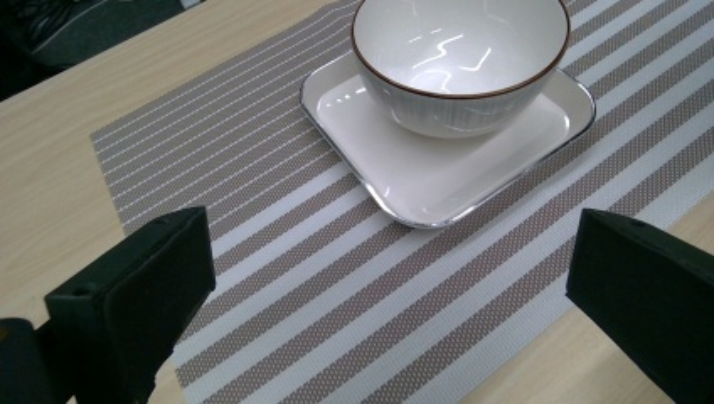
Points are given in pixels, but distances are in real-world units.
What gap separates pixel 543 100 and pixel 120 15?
1823 mm

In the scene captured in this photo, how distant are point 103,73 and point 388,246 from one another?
0.308 m

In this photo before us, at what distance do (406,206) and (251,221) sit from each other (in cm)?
9.8

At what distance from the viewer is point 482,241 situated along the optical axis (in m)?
0.208

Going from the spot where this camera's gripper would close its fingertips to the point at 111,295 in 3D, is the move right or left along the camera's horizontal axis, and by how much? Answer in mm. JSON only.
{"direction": "left", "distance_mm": 48}

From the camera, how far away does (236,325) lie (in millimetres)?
202

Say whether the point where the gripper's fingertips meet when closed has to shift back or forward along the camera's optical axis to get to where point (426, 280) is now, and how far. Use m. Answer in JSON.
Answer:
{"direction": "forward", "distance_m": 0.088}

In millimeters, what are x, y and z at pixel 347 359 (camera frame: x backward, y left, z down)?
(-187, 5, 80)

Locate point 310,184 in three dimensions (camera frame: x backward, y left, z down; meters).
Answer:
(-0.241, 0.030, -0.012)

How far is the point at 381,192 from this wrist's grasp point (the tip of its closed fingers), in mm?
117

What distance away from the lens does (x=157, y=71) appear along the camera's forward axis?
1.047 feet

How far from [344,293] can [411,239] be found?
0.163ft

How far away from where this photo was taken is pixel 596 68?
25.9cm

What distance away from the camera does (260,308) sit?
205 millimetres

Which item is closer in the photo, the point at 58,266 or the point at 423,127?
the point at 423,127

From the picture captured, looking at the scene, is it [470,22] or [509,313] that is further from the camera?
[470,22]

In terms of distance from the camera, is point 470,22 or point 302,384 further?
point 470,22

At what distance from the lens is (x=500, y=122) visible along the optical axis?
7.91 inches

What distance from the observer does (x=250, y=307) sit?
20.6 centimetres

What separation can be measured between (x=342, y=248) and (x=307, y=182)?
53 mm

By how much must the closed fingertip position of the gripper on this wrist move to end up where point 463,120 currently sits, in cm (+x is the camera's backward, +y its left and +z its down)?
(-7.6, -4.6, -5.0)

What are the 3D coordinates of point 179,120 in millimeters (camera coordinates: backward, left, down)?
(-286, 140, -64)

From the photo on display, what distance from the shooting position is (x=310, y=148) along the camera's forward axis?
255 mm

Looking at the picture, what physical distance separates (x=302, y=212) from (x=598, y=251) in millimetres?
174

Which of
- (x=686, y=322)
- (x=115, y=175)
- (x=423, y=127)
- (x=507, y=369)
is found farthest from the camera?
(x=115, y=175)

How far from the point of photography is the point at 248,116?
0.911 ft

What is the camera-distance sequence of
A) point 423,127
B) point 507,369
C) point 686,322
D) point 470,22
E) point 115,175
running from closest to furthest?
point 686,322 < point 507,369 < point 423,127 < point 470,22 < point 115,175
